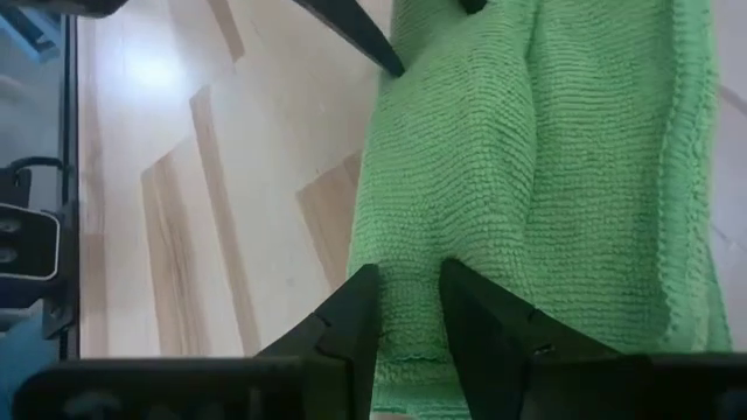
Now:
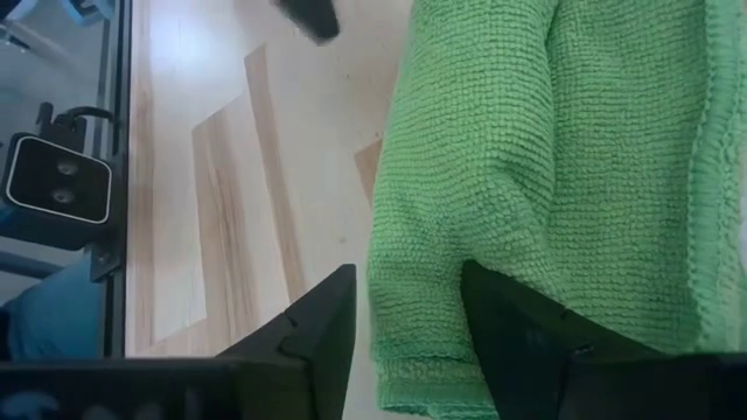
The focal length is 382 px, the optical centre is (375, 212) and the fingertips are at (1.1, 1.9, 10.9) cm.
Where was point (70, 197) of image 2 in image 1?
[13, 256]
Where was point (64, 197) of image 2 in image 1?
[6, 257]
